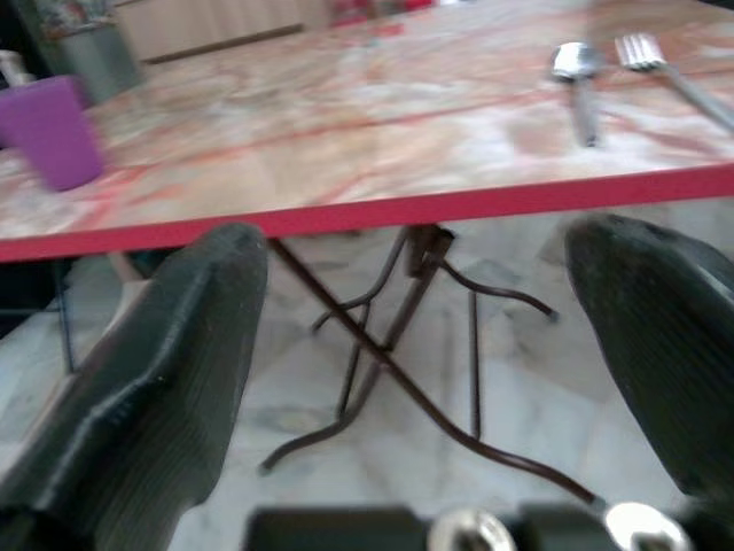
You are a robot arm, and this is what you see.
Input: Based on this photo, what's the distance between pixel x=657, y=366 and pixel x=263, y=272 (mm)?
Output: Approx. 74 mm
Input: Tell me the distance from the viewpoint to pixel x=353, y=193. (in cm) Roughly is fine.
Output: Approx. 28 cm
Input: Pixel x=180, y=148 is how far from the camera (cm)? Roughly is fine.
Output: Approx. 46 cm
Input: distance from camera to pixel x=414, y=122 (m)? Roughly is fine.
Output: Approx. 0.37 m
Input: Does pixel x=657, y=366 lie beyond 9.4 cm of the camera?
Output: No
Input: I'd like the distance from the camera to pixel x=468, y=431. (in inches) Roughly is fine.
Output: Approx. 36 in
